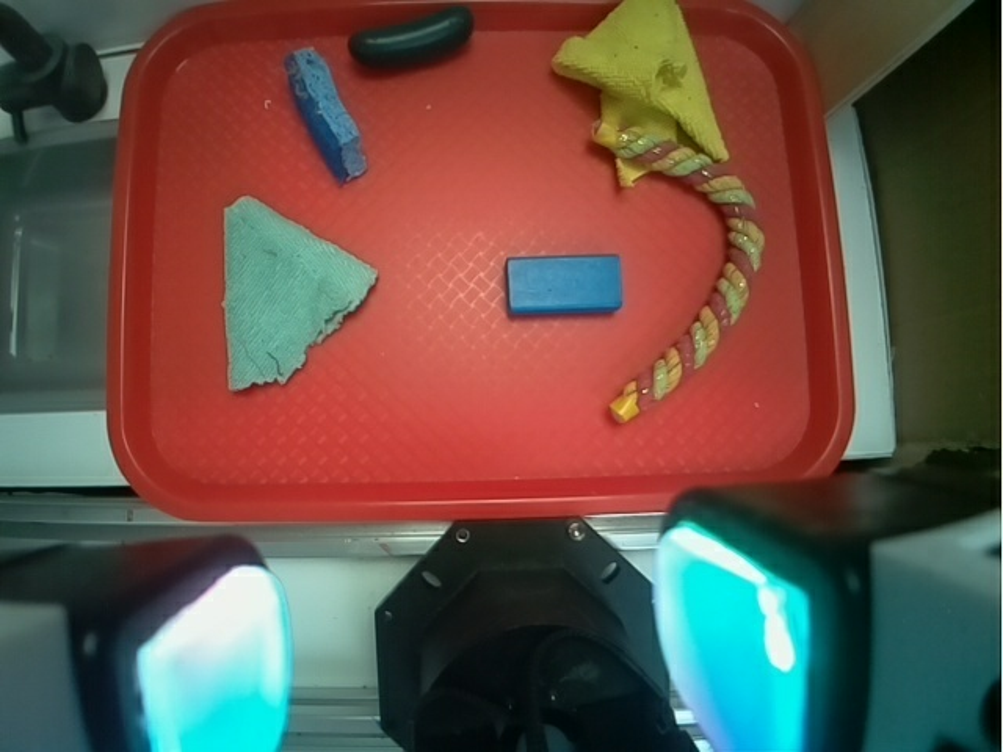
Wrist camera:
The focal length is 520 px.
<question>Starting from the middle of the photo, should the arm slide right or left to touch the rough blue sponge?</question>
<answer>Left</answer>
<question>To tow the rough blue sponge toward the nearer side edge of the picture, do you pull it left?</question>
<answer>Yes</answer>
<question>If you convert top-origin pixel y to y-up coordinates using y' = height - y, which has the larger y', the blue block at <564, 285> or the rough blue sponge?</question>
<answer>The rough blue sponge</answer>
